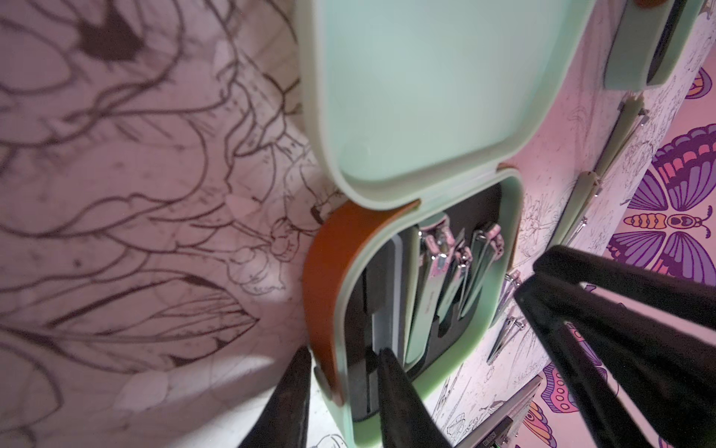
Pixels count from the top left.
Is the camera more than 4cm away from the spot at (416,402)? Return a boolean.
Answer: True
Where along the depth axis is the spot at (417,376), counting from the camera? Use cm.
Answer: 13.7cm
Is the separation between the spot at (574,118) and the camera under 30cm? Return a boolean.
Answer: True
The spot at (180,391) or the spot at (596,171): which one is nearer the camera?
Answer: The spot at (180,391)
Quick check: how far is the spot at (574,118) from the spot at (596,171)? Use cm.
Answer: 12.1cm
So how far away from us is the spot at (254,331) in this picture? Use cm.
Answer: 7.9cm
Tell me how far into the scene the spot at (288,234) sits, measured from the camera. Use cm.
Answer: 7.5cm
